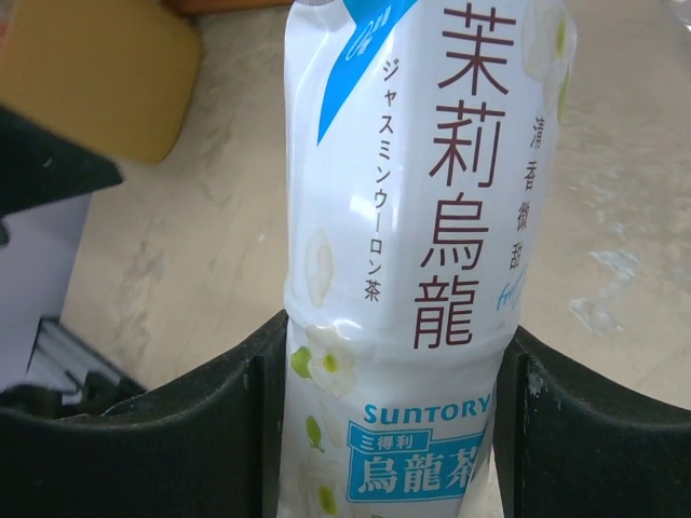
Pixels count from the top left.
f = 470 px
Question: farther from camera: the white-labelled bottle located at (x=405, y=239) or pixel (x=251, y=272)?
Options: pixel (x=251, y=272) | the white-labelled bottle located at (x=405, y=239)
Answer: pixel (x=251, y=272)

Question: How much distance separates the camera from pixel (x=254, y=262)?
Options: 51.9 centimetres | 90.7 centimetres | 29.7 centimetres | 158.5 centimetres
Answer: 51.9 centimetres

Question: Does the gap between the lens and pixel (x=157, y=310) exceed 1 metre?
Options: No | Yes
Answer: No

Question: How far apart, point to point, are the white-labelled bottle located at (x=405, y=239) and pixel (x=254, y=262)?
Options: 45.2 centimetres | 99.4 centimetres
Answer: 45.2 centimetres

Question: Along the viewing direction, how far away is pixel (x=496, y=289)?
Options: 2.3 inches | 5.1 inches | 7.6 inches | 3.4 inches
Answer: 3.4 inches

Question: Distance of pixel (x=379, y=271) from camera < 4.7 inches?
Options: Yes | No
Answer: Yes

